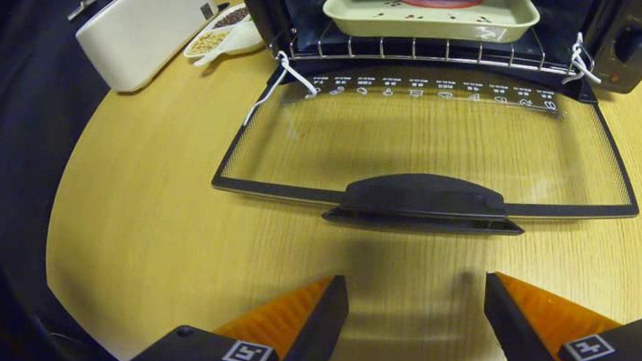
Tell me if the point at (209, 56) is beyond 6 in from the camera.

yes

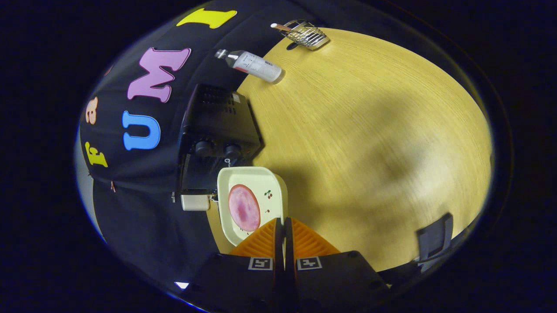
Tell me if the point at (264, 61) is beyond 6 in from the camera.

yes

